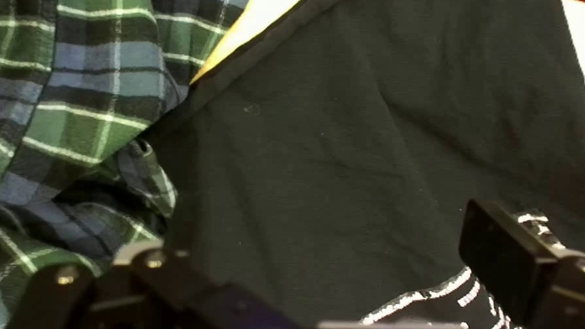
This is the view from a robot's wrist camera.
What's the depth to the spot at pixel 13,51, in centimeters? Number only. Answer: 23.9
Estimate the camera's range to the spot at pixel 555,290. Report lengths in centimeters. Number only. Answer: 10.5
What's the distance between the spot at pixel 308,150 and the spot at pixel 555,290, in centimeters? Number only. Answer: 23.6
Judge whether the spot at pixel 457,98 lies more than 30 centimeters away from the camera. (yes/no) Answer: yes
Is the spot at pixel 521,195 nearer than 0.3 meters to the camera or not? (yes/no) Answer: no
